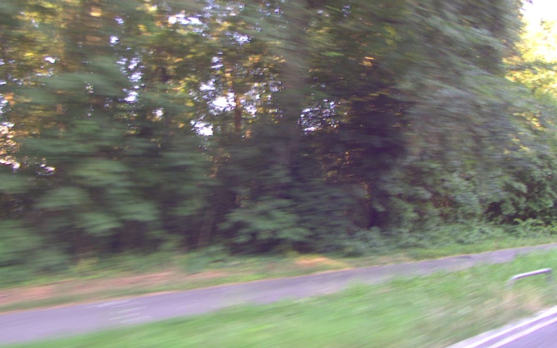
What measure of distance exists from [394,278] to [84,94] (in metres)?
6.49

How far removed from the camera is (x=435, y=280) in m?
9.71

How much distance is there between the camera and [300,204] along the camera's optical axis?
12.7m

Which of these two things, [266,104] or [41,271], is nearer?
[41,271]

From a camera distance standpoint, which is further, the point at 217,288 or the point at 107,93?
the point at 107,93

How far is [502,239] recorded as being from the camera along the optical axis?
20514 mm

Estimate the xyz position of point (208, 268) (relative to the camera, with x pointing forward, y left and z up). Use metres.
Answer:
(10.29, 1.47, -1.90)

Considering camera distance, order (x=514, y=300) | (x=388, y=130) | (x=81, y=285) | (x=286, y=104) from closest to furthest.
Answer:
1. (x=514, y=300)
2. (x=81, y=285)
3. (x=286, y=104)
4. (x=388, y=130)

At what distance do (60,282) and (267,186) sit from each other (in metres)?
7.06

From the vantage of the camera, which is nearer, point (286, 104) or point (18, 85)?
point (18, 85)

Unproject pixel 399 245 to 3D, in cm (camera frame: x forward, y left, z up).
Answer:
(1682, -389, -226)

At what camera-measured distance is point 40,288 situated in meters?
7.65

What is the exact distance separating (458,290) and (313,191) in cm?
619

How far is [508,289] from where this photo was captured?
780 cm

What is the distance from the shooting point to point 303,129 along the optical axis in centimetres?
1716

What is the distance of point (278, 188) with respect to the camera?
13.1 metres

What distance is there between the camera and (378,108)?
15.3 m

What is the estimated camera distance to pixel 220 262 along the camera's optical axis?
10996 millimetres

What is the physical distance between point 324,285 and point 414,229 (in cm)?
1080

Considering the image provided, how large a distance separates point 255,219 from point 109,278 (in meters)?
4.10

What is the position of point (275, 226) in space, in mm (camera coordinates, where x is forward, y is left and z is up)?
(12820, 90, -1295)

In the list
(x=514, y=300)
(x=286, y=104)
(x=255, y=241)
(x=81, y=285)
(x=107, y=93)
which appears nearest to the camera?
(x=514, y=300)

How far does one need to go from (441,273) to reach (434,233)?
869 cm
